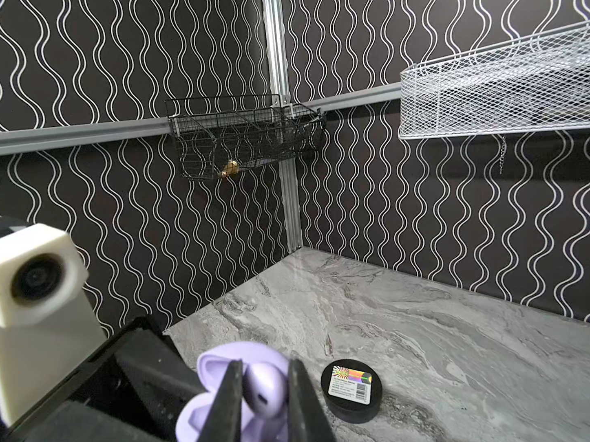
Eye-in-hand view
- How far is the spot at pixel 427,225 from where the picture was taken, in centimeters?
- Maybe 66.8 centimeters.
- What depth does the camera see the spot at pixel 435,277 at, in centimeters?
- Close to 68.7 centimeters.
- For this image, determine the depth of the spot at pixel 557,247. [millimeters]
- Approximately 541 millimeters.
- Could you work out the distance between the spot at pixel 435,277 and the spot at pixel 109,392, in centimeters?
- That's roughly 70.1 centimeters.
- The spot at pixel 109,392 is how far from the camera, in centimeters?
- That's 13.0 centimeters.
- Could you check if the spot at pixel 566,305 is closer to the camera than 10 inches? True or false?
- False.
